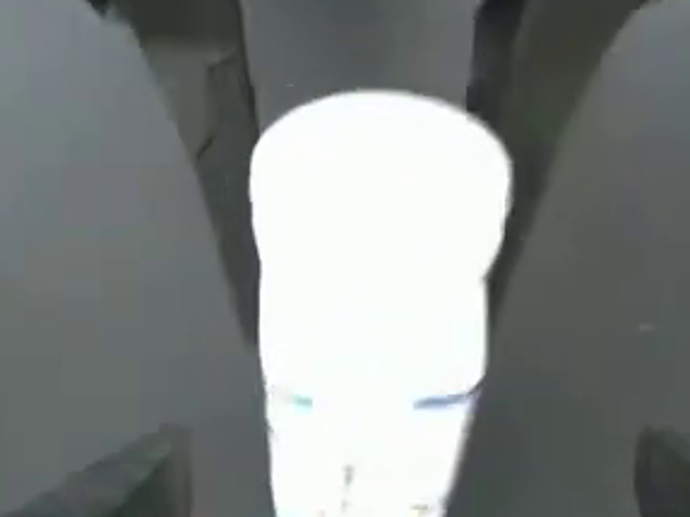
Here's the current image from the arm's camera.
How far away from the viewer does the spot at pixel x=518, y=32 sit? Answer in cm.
approximately 13.4 cm
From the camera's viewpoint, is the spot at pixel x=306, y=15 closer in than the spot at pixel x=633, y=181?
no
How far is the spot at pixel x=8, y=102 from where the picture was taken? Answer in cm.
approximately 32.3 cm
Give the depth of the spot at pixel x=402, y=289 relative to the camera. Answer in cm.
approximately 11.1 cm
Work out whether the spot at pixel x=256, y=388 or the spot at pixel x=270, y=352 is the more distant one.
the spot at pixel x=256, y=388
